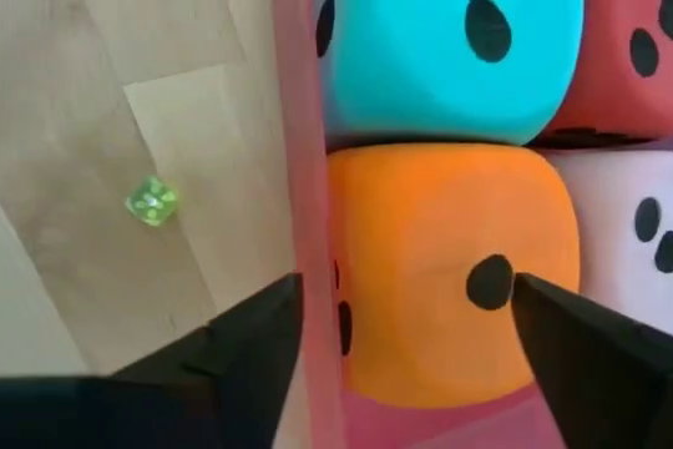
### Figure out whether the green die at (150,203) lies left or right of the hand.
I'm going with left.

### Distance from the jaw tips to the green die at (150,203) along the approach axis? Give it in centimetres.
4 centimetres ahead.

